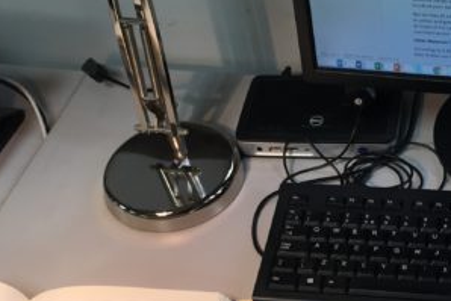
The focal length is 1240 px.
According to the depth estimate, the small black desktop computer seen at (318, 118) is 1.3 metres from the camera.
